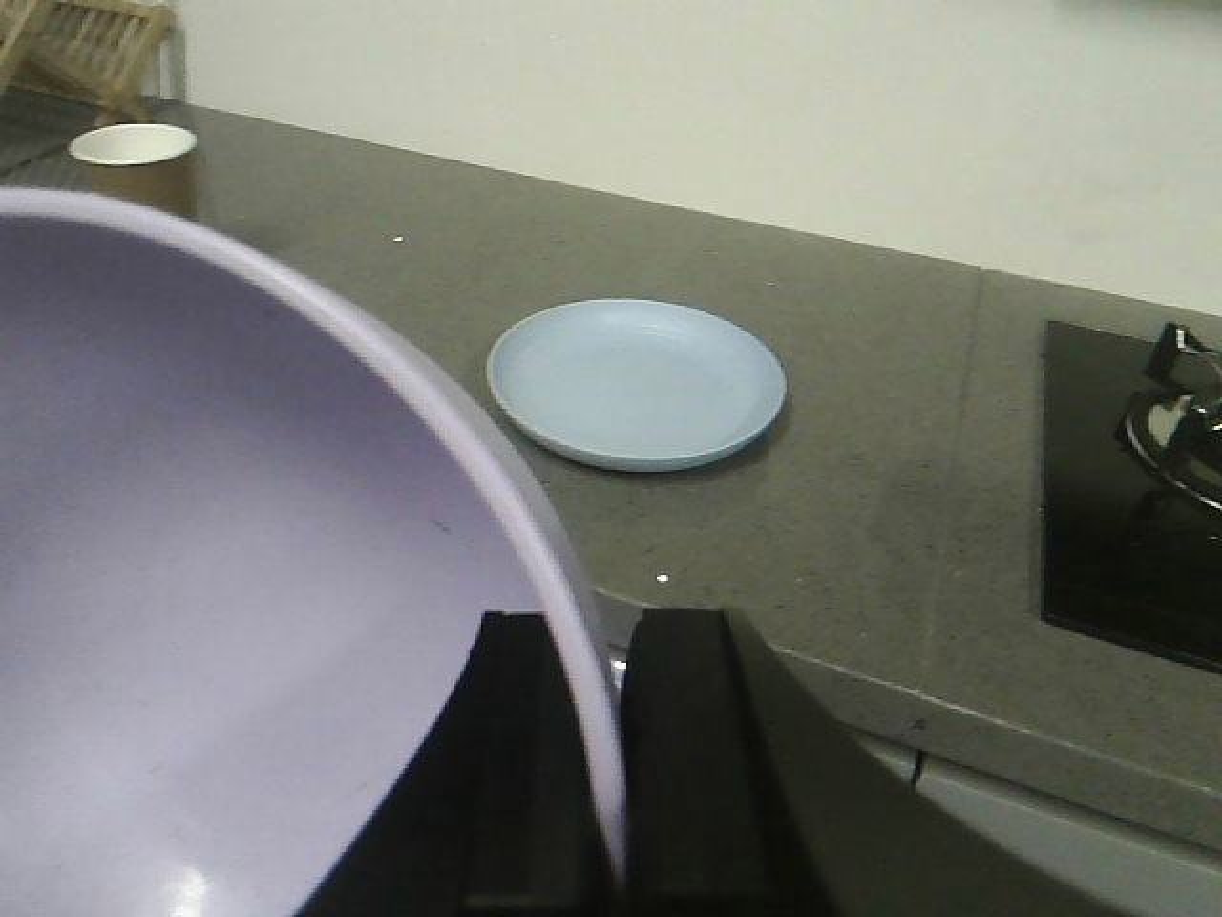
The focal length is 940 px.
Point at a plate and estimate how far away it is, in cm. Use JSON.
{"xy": [617, 383], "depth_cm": 74.2}
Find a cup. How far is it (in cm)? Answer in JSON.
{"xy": [142, 163], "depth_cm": 73.5}
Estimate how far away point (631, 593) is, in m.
0.565
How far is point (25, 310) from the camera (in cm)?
12.4
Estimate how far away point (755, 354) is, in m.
0.752
